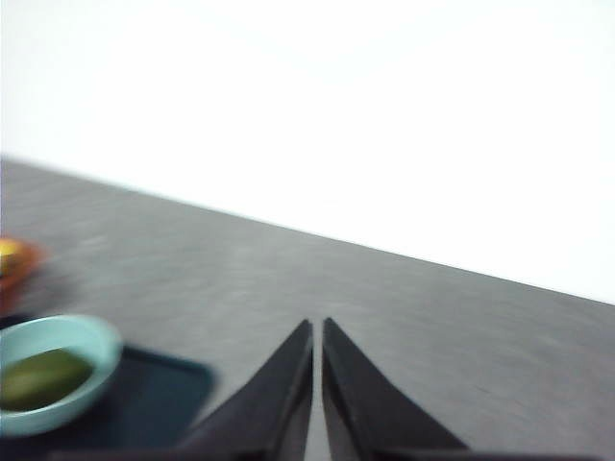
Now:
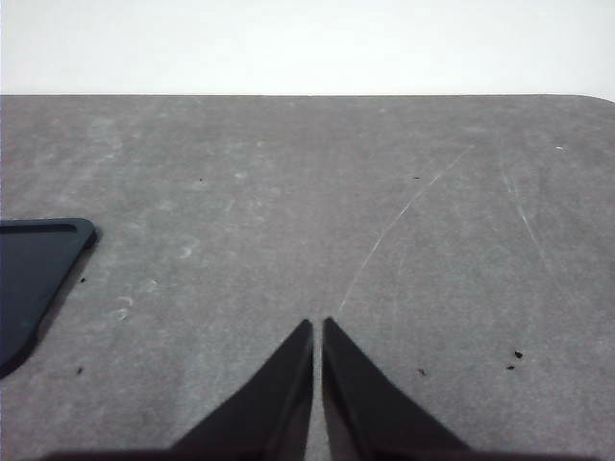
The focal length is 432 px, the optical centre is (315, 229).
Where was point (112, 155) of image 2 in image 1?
[244, 293]
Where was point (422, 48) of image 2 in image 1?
[523, 244]
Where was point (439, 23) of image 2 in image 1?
[544, 229]
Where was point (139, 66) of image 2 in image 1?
[279, 204]
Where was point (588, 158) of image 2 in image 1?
out of view
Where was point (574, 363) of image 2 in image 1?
out of view
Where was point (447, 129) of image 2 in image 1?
[530, 334]
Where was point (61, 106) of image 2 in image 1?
[214, 224]
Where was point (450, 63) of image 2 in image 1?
[548, 263]
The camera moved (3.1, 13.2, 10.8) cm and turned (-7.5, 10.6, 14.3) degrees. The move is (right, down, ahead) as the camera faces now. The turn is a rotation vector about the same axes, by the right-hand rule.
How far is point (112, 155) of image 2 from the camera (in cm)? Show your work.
Match in image 1: (244, 293)
Lens distortion: small
Corrected for the turn = (244, 293) rotated by (7.5, -10.6, -14.3) degrees = (173, 264)
Shift in y = 264 − 155 = 109 px
Pixels from centre = 264 − 229 = 35 px
Depth = (focal length × move down − pixels from centre × move ahead) ÷ shift = (432 × 13.2 − 35 × 10.8) ÷ 109 = (5702.4 − 378) ÷ 109 = 5324.4 ÷ 109 = 48.8 cm
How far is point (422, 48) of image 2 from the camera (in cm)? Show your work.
Match in image 1: (523, 244)
Lens distortion: small
Corrected for the turn = (523, 244) rotated by (7.5, -10.6, -14.3) degrees = (425, 149)
Shift in y = 149 − 48 = 101 px
Pixels from centre = 149 − 229 = -80 px
Depth = (focal length × move down − pixels from centre × move ahead) ÷ shift = (432 × 13.2 − (-80) × 10.8) ÷ 101 = (5702.4 − (-864)) ÷ 101 = 6566.4 ÷ 101 = 65.0 cm
